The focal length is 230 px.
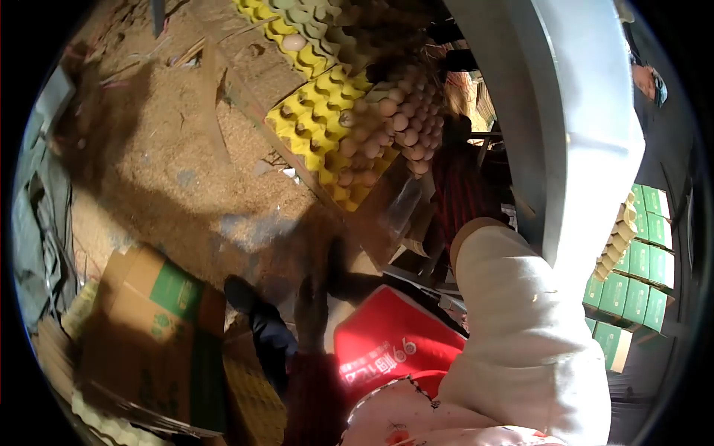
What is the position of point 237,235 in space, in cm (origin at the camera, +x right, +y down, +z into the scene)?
(-41.7, 1.9, 70.2)

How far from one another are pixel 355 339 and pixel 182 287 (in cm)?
54.2

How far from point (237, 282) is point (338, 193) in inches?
20.30

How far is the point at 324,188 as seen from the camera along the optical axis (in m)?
0.493

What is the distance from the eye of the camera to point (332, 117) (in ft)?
1.477

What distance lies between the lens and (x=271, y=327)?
0.597 m

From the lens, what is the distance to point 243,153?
65.3 cm

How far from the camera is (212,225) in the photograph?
63.2cm

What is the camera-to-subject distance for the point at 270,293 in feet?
2.612

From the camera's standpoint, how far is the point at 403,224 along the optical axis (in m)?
0.689

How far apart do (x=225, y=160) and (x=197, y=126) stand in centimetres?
15.5

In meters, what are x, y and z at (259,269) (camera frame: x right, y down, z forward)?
(-0.367, 0.147, 0.772)

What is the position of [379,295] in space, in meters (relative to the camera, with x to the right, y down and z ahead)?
(0.049, 0.161, 0.540)

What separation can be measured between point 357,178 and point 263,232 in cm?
43.6

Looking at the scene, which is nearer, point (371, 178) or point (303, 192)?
point (371, 178)

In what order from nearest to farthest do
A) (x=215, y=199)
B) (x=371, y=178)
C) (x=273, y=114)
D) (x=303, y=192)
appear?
(x=273, y=114), (x=371, y=178), (x=215, y=199), (x=303, y=192)

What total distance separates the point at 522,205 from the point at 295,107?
42.4 cm

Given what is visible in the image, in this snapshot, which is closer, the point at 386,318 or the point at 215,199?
the point at 386,318

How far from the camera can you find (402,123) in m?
0.480

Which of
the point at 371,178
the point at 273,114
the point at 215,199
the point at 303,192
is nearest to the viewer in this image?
the point at 273,114

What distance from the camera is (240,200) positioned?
2.232ft

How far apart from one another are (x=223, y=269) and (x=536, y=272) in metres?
0.816
